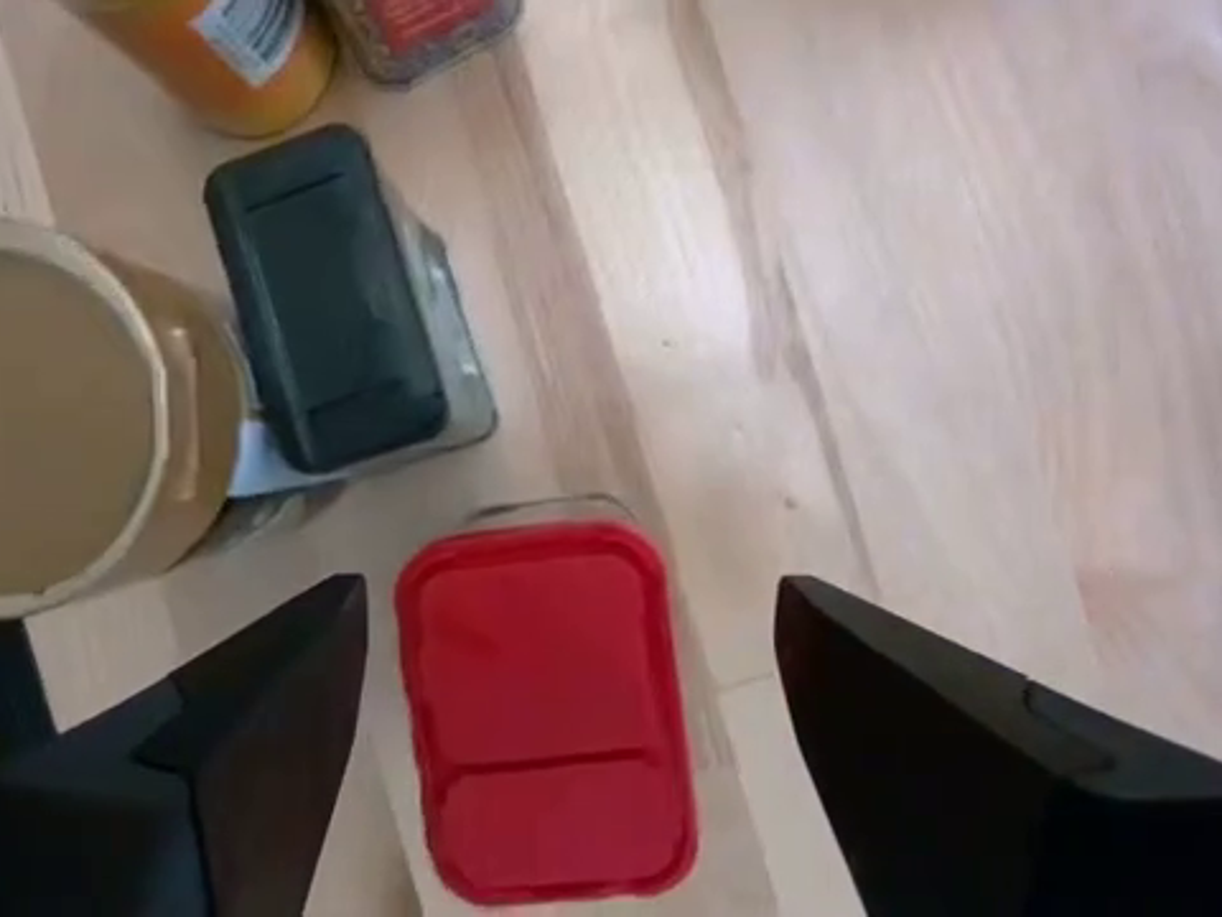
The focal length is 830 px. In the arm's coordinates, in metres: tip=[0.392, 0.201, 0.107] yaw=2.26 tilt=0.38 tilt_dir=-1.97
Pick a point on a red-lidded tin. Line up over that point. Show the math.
Red-lidded tin: at (535, 648)
Where the gripper would land: (591, 569)
Gap right in the image ~ -0.009 m
Gap up in the image ~ -0.013 m
Image right, in the arm's axes = (cos(yaw), sin(yaw)) = (cos(2.26), sin(2.26)) = (-0.636, 0.772)
Image up, in the arm's axes = (-sin(yaw), cos(yaw)) = (-0.772, -0.636)
Move = gap right * image right + gap up * image up = -0.009 * (-0.636, 0.772) + (-0.013) * (-0.772, -0.636) = (0.016, 0.001) m
Goal = tip + move = (0.392, 0.201) + (0.016, 0.001) = (0.408, 0.202) m
Distance to move = sqrt(0.016**2 + 0.001**2) = 0.016 m
Lined up before the move (within 0.02 m)? 0.016 < 0.02, so yes
